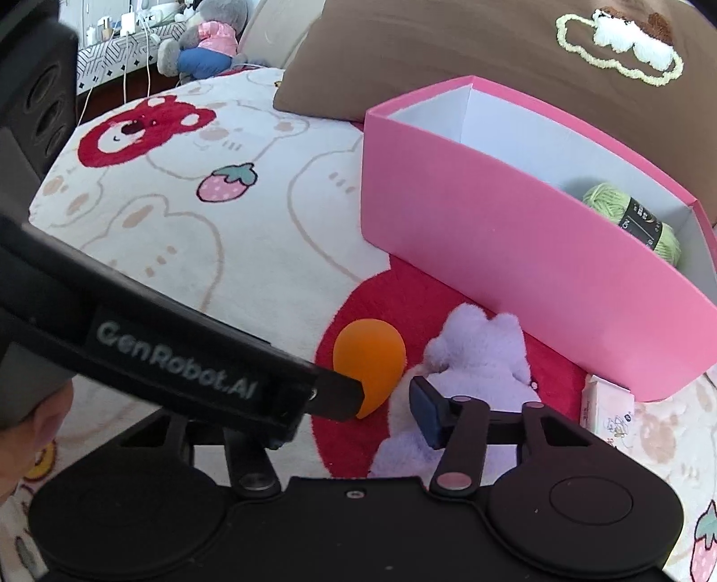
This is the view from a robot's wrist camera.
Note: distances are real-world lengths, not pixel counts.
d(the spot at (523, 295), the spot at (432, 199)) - 0.086 m
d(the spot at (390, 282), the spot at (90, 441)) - 0.229 m
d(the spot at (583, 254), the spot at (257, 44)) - 0.992 m
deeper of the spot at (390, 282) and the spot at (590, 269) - the spot at (390, 282)
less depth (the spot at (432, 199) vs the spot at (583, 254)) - the spot at (583, 254)
